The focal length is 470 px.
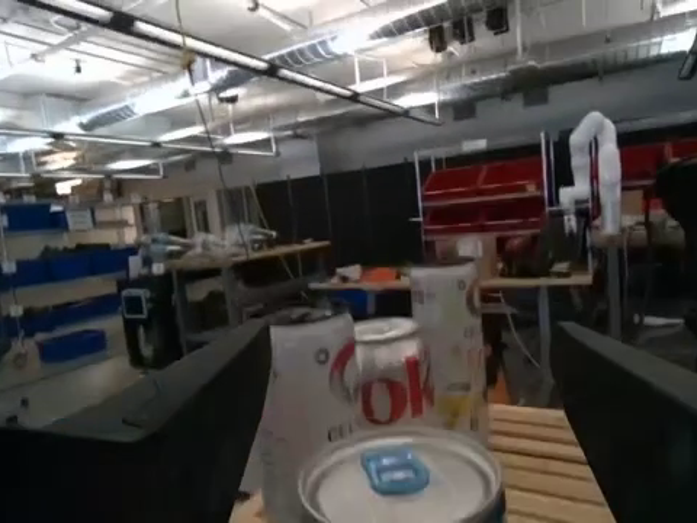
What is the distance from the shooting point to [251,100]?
16.132 feet

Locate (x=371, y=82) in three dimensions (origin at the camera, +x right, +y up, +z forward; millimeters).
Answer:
(225, 1743, 4575)

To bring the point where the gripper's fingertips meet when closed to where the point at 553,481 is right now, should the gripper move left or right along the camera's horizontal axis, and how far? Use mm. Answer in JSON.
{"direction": "right", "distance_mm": 129}

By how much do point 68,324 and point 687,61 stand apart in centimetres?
587.0

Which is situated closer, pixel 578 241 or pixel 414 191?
pixel 578 241

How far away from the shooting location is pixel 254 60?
3.828 metres

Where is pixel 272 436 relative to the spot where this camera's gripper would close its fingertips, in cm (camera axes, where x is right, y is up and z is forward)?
(-5.4, -6.3, 11.6)

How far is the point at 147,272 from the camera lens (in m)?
3.859

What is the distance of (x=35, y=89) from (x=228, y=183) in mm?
1932

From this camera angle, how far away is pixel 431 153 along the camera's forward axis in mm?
4479

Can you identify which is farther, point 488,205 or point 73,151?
point 73,151

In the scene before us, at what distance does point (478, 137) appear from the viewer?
15.110 ft

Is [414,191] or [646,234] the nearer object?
[646,234]

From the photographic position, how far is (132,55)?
4.148m

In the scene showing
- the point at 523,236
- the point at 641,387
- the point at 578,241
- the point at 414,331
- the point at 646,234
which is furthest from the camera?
the point at 523,236

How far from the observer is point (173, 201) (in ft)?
16.296

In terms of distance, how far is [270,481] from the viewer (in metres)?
0.233

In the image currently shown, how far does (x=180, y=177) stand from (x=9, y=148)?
157.2 centimetres

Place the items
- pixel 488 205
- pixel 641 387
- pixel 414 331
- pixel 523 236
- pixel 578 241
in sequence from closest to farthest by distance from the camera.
pixel 641 387 < pixel 414 331 < pixel 578 241 < pixel 523 236 < pixel 488 205

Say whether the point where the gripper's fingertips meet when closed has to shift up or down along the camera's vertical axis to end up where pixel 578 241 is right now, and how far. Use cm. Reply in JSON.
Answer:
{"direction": "up", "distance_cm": 12.8}

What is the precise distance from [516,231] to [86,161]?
4.491 m

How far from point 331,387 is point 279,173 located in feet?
16.640

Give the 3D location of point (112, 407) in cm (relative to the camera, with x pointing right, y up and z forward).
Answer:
(-3.2, -2.0, 6.5)

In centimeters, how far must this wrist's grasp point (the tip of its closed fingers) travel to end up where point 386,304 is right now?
300.3

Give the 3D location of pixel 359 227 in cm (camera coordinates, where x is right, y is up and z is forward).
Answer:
(10.8, 31.5, 436.7)

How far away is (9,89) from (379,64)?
3.464 metres

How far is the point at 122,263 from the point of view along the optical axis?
461.1 centimetres
